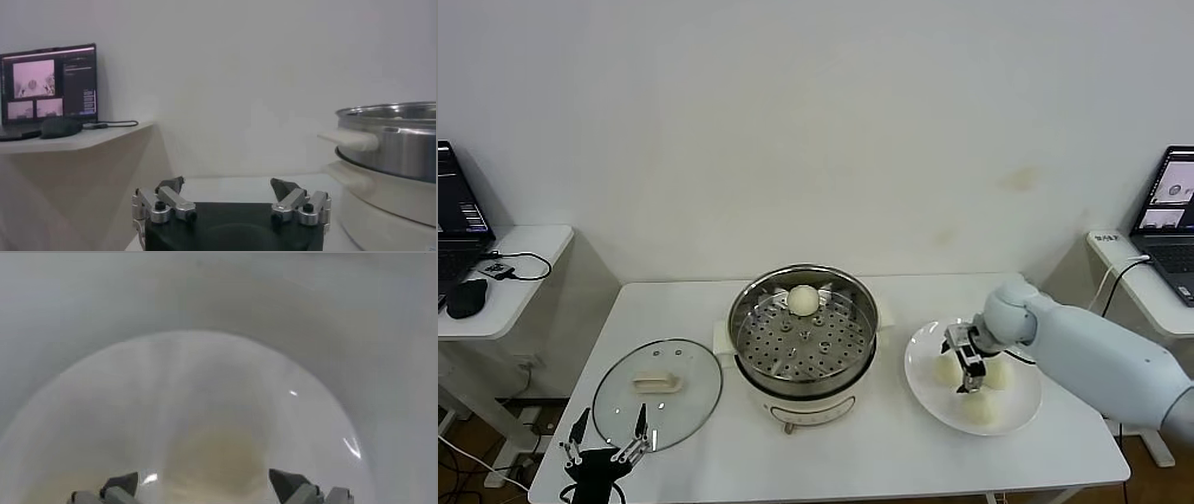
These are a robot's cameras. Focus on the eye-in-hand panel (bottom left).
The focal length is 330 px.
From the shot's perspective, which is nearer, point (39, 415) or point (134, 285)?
point (39, 415)

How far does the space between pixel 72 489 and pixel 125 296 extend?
5.73 inches

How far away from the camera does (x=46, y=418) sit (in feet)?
0.677

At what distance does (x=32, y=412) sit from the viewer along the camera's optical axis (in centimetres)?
20.2

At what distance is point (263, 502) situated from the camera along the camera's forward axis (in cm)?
26.2

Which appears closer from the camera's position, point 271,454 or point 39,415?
point 39,415

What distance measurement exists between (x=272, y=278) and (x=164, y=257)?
92mm

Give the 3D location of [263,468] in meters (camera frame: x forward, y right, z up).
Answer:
(0.263, 0.037, -0.073)

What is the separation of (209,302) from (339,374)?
0.430 feet

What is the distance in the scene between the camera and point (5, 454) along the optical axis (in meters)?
0.196

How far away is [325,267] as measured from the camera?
298mm

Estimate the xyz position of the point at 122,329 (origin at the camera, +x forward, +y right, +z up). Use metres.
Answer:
(0.242, -0.072, 0.036)

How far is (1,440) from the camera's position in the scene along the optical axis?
19.5cm

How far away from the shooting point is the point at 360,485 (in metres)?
0.272

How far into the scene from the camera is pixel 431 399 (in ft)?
1.068

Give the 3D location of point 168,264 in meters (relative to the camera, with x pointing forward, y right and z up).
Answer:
(0.256, -0.039, 0.088)

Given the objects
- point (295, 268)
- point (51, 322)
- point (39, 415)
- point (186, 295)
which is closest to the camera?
point (39, 415)

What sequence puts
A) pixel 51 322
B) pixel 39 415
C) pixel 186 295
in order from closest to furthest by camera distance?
pixel 39 415, pixel 51 322, pixel 186 295

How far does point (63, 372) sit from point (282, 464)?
181 millimetres

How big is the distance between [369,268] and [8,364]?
12.24 inches

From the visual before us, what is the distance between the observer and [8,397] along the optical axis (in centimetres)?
21.4

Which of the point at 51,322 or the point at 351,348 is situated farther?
the point at 351,348

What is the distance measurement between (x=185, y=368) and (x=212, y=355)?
2.3 cm
